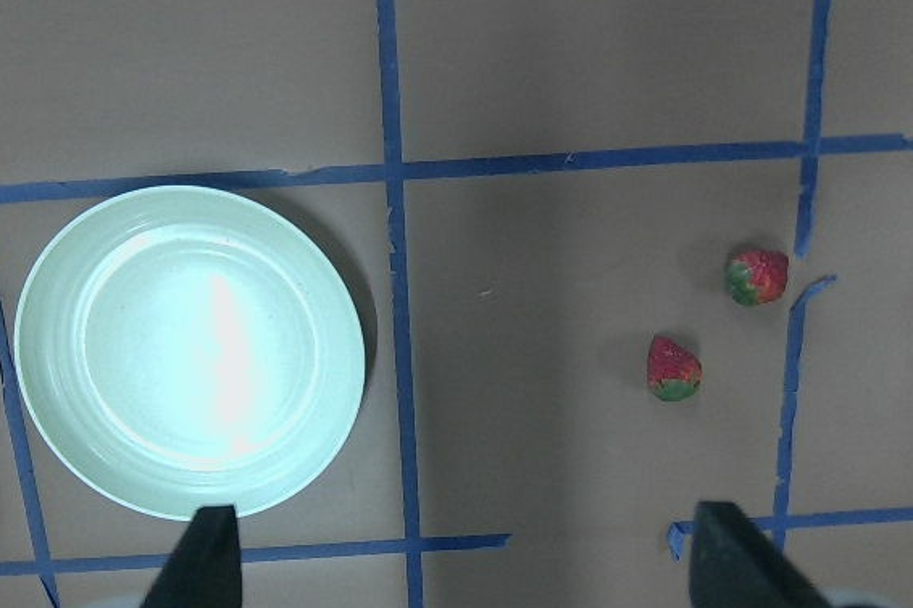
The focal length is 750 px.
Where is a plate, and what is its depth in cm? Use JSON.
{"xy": [191, 344], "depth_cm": 44.4}
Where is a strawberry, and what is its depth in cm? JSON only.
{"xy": [675, 368], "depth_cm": 43.6}
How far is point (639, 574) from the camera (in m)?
0.50
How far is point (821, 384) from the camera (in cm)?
46.9
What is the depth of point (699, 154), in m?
0.43
